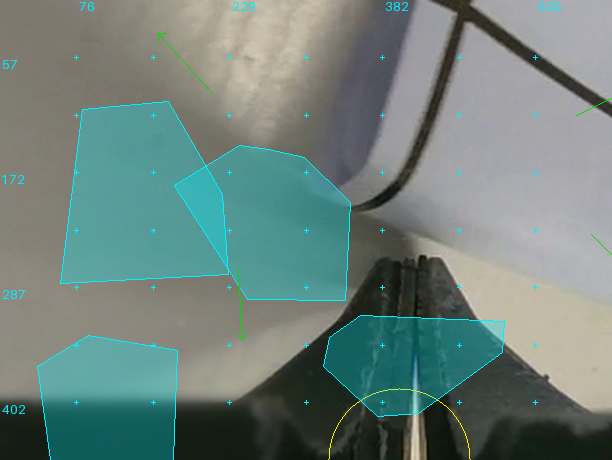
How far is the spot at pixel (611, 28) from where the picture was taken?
5.6in
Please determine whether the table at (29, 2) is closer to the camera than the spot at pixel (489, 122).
Yes
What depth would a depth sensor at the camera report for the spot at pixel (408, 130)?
5.0in
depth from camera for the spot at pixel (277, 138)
5.1in
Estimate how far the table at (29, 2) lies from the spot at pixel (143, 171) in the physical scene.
1.2in
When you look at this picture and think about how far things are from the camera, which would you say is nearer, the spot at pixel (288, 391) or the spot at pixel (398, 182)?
The spot at pixel (288, 391)
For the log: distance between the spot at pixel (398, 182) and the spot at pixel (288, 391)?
2.1in
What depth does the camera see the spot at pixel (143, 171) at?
4.9in
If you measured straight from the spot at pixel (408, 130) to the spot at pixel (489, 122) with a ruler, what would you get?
0.7in
